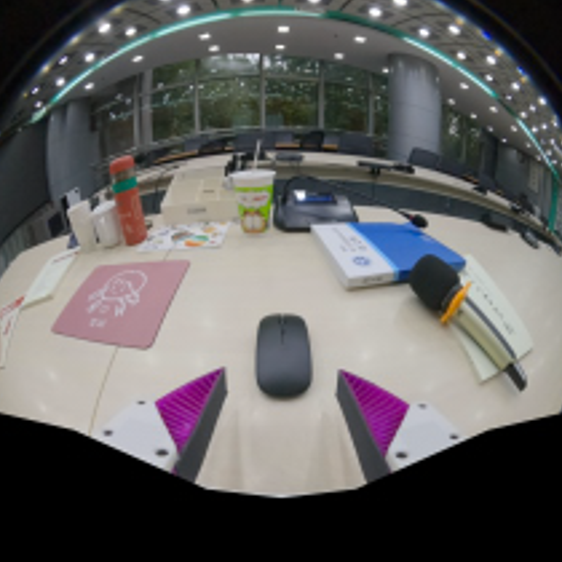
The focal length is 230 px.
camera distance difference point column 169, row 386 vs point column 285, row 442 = 4 centimeters.
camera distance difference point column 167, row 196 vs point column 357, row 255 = 19 centimeters.
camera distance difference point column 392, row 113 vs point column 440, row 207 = 76 centimeters.
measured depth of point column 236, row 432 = 18 centimeters.
